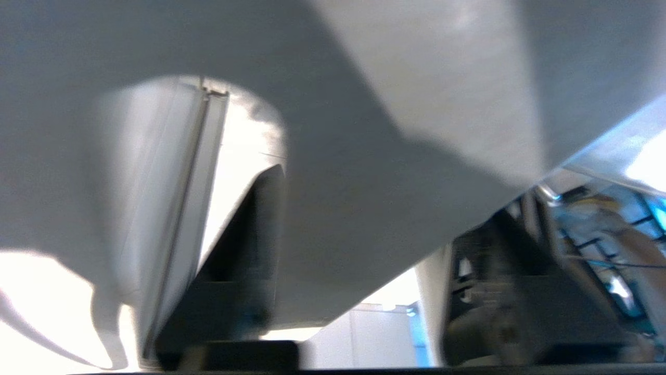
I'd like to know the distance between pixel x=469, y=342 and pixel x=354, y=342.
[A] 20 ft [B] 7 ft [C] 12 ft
B
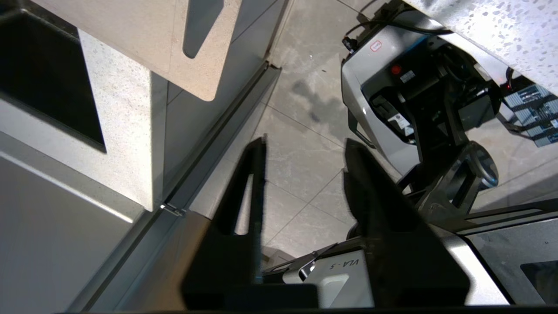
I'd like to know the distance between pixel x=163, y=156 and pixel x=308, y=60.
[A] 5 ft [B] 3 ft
B
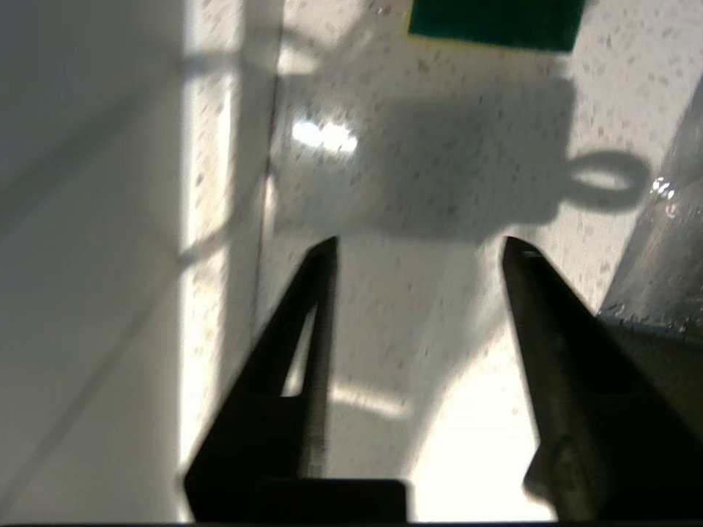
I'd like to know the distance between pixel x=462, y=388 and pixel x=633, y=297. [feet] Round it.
1 ft
